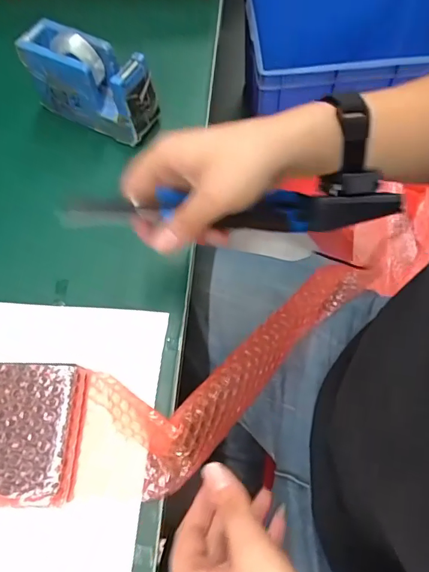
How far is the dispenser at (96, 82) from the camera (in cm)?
45.6
